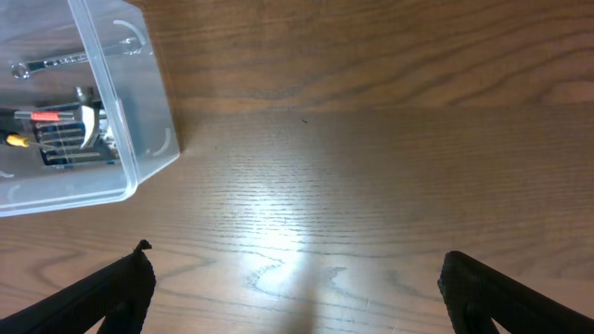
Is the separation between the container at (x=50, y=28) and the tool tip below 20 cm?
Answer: Nope.
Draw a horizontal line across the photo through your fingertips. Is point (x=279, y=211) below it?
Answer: Nope.
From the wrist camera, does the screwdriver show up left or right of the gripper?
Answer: Compared with the jaws, the screwdriver is off to the left.
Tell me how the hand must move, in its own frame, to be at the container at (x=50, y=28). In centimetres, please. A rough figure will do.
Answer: In the tool frame, the offset from the fingertips to the container at (x=50, y=28) is 27 cm to the left, 7 cm up and 29 cm forward.
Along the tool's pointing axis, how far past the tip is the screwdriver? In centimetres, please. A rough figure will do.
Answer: The forward offset of the screwdriver from the gripper's fingertips along the gripper's axis is 27 cm.
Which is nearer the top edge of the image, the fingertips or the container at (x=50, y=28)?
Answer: The container at (x=50, y=28) is closer to the top edge than the fingertips.
